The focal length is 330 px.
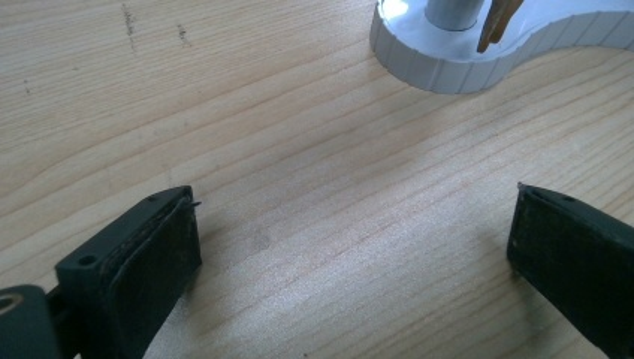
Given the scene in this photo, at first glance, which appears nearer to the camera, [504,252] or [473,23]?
[504,252]

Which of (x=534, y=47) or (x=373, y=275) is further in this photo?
(x=534, y=47)

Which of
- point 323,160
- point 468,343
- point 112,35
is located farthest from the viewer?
point 112,35

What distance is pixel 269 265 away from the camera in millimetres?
96

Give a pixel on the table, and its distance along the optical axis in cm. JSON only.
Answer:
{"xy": [299, 150], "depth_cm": 11.4}

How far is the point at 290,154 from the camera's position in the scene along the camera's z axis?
0.371 feet

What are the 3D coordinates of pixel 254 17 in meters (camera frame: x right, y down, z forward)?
(-0.028, -0.073, 0.146)

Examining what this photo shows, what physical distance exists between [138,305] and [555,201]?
3.59 inches

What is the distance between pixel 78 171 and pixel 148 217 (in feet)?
0.214

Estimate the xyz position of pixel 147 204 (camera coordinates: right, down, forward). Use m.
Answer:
(-0.039, 0.006, 0.074)

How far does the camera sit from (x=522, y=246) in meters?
0.081

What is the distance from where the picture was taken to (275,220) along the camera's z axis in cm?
10.3

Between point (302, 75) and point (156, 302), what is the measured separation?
9.6 cm

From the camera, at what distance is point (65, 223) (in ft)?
0.337

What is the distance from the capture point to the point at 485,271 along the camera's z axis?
9.5 centimetres

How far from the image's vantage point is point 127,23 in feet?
0.475

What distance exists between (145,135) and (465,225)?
11.4cm

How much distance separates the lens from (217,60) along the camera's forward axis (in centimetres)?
13.4
